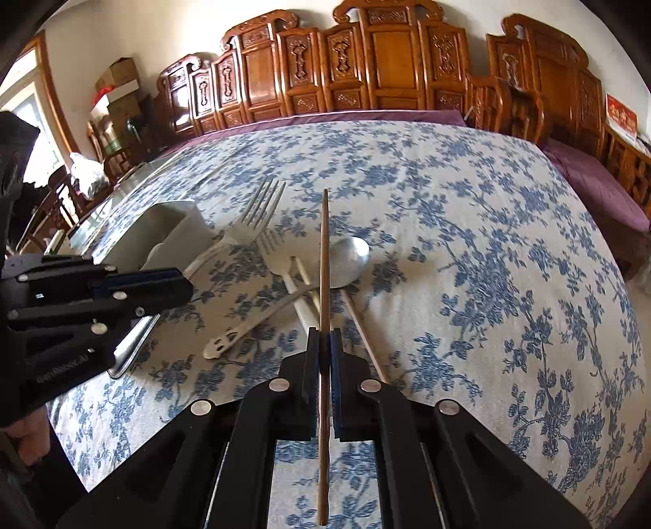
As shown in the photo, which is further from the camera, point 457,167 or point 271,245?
point 457,167

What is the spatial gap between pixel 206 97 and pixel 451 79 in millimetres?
1409

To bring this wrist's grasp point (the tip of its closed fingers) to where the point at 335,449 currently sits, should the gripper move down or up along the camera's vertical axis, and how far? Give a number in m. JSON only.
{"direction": "down", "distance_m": 0.072}

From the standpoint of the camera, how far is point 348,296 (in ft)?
0.662

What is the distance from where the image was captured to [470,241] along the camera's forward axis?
0.714 feet

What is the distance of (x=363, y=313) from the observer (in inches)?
7.51

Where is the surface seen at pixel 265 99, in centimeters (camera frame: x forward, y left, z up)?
(110.1, 31.8, 95.8)

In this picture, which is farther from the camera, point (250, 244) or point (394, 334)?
point (250, 244)

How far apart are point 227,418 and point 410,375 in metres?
0.125

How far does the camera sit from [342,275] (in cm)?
20.7

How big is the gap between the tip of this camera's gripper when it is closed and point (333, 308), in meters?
0.070

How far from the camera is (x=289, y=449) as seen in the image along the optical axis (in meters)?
0.132

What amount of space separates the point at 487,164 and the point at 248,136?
1.908 ft

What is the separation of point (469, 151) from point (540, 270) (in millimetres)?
277

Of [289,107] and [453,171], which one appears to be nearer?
[453,171]

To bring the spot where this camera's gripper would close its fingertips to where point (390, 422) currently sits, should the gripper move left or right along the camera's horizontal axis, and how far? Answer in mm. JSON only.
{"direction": "right", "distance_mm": 18}

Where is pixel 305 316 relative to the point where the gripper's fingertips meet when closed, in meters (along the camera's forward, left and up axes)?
(0.066, 0.016, 0.003)

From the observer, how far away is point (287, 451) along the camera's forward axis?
131 millimetres

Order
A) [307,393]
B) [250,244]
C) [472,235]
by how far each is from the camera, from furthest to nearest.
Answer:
[250,244] → [472,235] → [307,393]

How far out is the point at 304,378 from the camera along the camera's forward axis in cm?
8.6

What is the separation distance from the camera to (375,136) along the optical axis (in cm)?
43.1

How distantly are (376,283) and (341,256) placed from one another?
0.037 meters

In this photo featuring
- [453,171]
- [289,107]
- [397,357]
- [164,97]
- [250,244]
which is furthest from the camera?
[164,97]

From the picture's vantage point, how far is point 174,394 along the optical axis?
6.53 inches

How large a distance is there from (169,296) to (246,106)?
147.0 centimetres

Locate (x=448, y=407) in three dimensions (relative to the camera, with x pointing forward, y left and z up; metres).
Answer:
(0.064, -0.039, -0.042)

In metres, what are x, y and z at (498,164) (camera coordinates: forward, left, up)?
(0.312, -0.289, 0.183)
